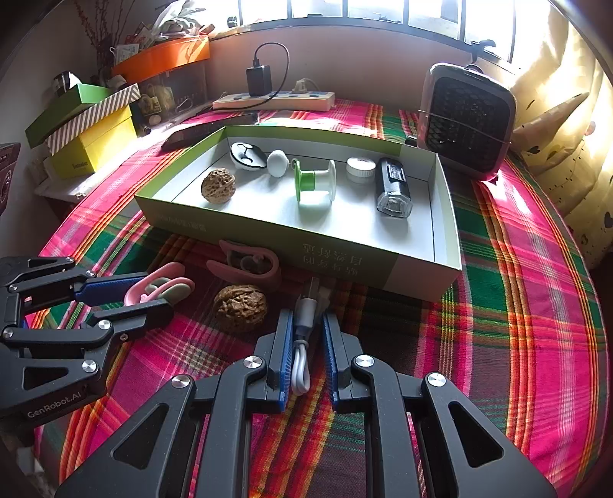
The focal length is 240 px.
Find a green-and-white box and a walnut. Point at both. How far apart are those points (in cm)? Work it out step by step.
Green-and-white box: pixel (341, 239), depth ~ 11.6 cm
Walnut: pixel (239, 307), depth ~ 11.1 cm
Difference across the image ~ 6.0 cm
Depth difference = 11.6 - 11.1 = 0.5 cm
Distance = sqrt(difference across the image**2 + depth difference**2) = sqrt(6.0**2 + 0.5**2) = 6.0 cm
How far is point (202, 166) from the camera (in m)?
0.228
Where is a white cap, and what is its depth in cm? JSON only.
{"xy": [360, 168], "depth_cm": 19.2}
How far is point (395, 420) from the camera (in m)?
0.050
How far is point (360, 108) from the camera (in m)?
0.395
